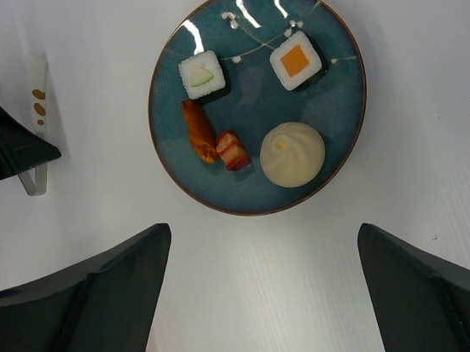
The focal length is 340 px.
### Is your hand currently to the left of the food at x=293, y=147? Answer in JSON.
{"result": true}

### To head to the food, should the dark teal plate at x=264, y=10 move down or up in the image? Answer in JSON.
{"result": "down"}

